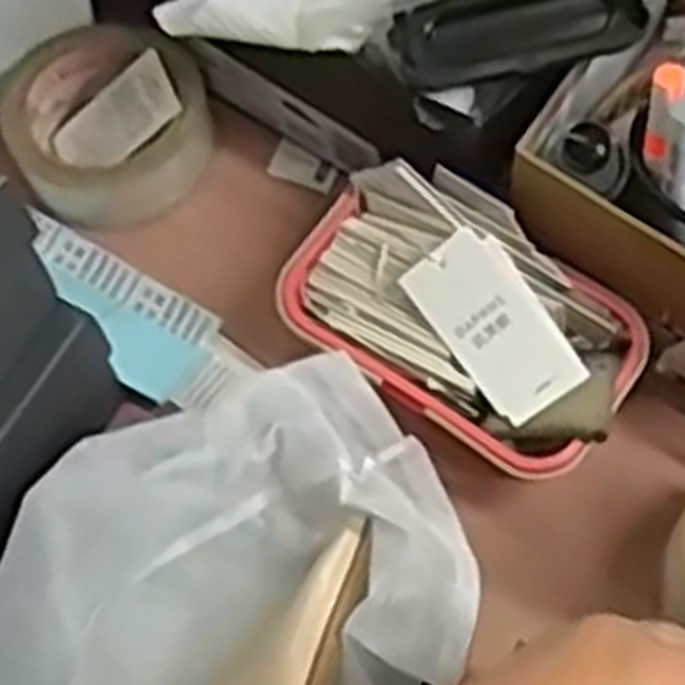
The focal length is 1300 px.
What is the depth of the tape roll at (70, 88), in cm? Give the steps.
Edge pixels: (0, 126), (212, 126)
Actual size ≈ 11.1 cm
Size in pixels = 212 - 0 = 212 px
Depth = focal length * actual size / size in pixels = 1300 * 11.1 / 212 = 68.1 cm
